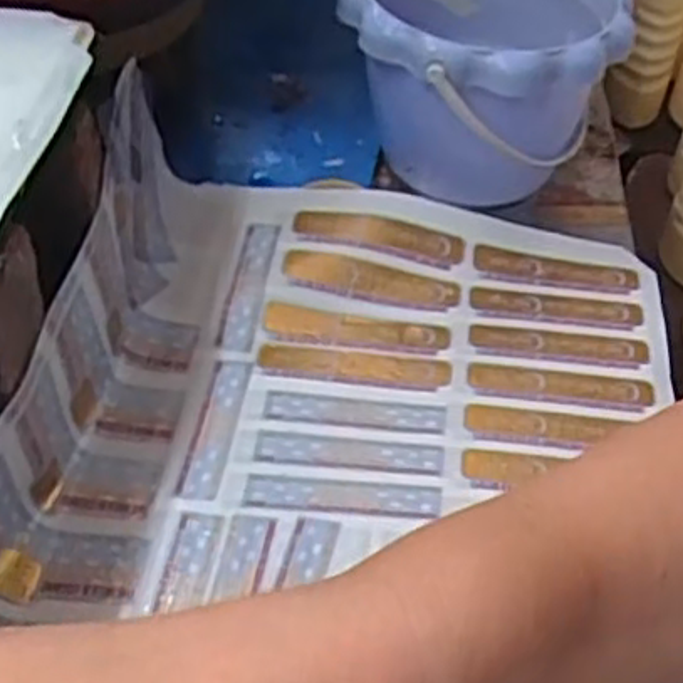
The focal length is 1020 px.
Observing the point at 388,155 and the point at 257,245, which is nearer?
the point at 257,245

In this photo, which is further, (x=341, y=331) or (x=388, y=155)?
(x=388, y=155)

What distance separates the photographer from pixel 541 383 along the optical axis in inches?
19.40

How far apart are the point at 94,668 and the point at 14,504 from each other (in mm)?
230

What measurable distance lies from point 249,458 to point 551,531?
226 mm

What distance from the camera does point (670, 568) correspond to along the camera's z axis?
0.870 ft

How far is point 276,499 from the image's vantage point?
0.440 metres

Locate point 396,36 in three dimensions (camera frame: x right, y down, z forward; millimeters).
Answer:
(28, -149, 507)

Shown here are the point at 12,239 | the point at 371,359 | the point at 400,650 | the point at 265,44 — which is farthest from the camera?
the point at 265,44

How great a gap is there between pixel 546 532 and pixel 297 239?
32.0 centimetres

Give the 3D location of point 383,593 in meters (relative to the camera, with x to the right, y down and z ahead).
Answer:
(0.009, 0.054, 0.216)

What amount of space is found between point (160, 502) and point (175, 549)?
26 millimetres

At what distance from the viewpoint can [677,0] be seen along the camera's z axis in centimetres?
111.2

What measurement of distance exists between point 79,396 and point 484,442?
17.7 cm

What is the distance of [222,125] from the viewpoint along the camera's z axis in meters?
0.644

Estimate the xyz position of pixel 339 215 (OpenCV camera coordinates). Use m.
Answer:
(0.000, -0.067, 0.550)

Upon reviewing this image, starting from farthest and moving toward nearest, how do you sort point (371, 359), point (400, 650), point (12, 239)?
1. point (371, 359)
2. point (12, 239)
3. point (400, 650)

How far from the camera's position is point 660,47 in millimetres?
1142

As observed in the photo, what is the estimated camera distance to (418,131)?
1.831 ft

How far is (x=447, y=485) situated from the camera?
443 millimetres

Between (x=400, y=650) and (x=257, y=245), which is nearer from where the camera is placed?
(x=400, y=650)

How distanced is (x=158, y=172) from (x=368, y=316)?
5.19 inches

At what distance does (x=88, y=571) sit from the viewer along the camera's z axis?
0.411 meters
